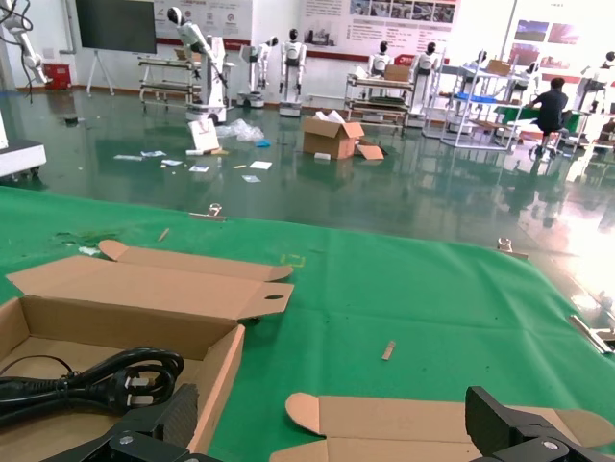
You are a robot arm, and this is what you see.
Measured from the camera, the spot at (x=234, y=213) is 281 cm away.
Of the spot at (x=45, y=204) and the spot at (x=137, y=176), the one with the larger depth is the spot at (x=137, y=176).
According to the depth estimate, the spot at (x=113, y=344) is 41 cm from the camera.
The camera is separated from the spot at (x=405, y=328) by 49 cm.
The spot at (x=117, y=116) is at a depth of 499 cm.
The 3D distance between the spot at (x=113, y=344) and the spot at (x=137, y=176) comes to 318 cm.
